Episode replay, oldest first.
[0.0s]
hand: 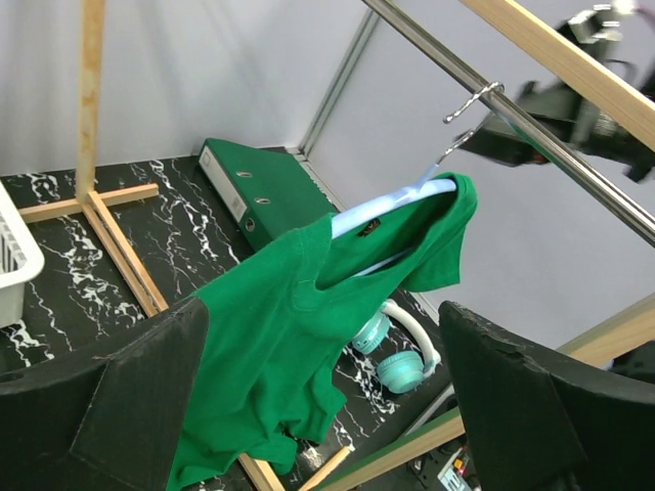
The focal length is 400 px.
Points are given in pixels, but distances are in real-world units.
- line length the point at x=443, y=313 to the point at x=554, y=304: 82 centimetres
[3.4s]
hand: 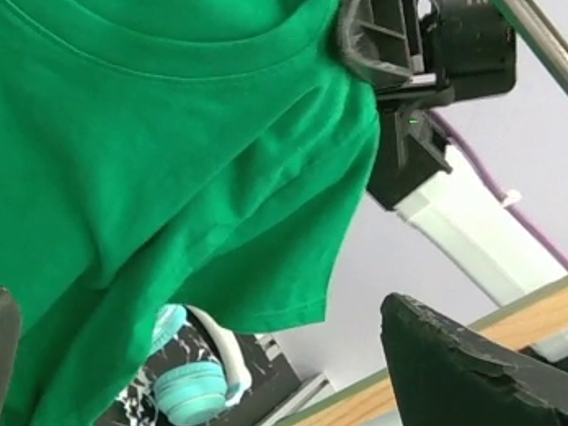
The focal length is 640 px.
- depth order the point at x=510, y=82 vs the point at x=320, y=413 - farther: the point at x=510, y=82
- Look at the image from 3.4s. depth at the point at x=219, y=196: 31 centimetres
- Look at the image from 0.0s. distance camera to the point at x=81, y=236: 67 centimetres
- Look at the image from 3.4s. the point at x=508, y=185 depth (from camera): 85 centimetres
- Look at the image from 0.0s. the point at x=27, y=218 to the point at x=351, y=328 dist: 57 centimetres
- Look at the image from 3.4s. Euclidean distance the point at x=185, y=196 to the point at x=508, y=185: 65 centimetres
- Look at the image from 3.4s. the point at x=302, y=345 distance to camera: 103 centimetres
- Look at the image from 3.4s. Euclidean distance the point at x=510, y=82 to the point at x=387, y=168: 10 centimetres
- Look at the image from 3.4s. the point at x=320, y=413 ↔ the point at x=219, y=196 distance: 11 centimetres
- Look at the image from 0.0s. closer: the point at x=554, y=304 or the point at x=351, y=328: the point at x=351, y=328
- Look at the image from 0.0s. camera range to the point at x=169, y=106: 78 centimetres
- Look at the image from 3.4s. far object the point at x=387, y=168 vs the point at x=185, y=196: the point at x=387, y=168
